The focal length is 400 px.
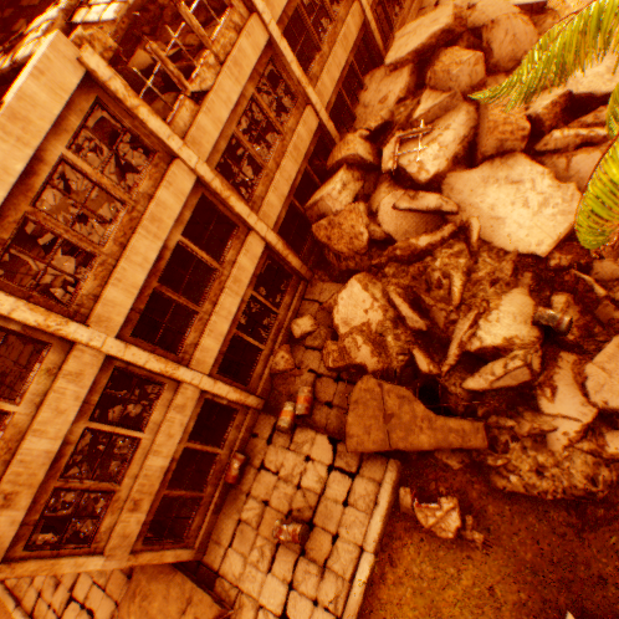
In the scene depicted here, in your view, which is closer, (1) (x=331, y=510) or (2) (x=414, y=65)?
(1) (x=331, y=510)

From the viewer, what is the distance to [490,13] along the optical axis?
586 inches

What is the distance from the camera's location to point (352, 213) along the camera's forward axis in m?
13.0

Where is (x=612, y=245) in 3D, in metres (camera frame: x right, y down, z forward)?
(8.44, -1.77, 10.61)

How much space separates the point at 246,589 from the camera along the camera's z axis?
1122 cm

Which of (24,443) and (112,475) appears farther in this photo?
(112,475)

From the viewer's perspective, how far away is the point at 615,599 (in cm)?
779

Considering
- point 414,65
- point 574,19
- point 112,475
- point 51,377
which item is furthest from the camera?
point 414,65

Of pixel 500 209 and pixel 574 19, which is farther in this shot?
pixel 500 209

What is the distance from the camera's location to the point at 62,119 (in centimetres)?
847

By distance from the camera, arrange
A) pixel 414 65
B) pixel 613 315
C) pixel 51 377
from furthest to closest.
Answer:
pixel 414 65 > pixel 613 315 > pixel 51 377

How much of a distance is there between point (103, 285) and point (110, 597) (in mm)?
11419

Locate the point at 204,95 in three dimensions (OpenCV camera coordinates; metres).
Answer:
(-2.71, -5.60, 11.13)

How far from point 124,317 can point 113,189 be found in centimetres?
286

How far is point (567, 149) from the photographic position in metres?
11.7

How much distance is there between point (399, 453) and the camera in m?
10.8

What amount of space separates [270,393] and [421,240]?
7.30m

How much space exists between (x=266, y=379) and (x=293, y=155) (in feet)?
24.9

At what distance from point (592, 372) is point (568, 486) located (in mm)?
2823

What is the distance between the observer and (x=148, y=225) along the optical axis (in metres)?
9.93

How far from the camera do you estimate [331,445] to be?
11841 millimetres

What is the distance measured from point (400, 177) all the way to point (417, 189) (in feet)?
2.43

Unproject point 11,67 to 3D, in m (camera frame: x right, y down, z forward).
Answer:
(-6.83, -5.54, 10.15)
